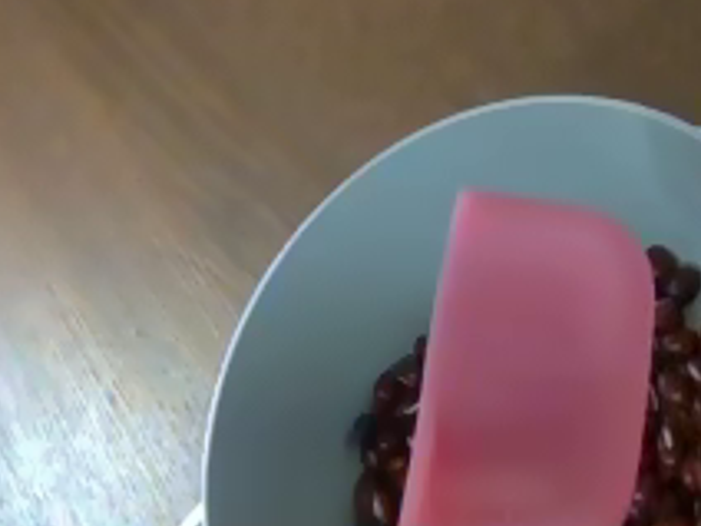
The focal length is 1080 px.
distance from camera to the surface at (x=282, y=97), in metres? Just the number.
0.366

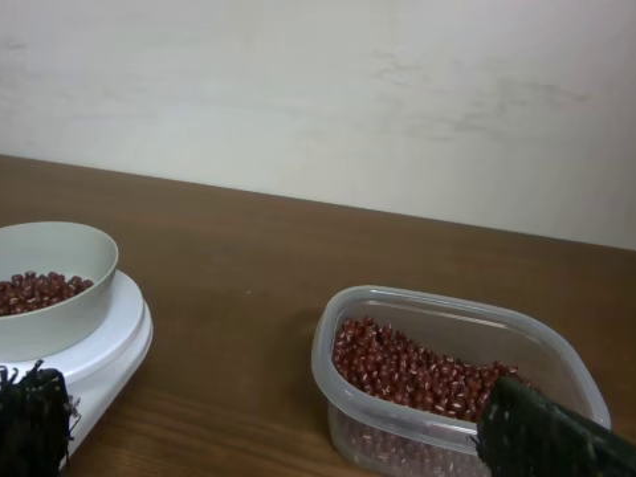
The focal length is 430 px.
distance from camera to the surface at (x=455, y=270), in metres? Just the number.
0.509

